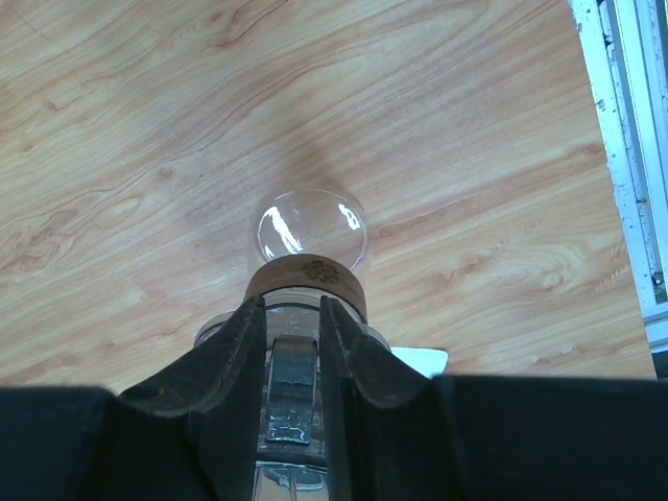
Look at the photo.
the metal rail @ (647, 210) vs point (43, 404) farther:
metal rail @ (647, 210)
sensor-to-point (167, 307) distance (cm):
36.3
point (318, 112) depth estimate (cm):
28.1
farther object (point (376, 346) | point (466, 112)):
point (466, 112)
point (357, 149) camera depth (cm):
29.5
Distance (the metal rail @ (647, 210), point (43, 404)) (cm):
39.8
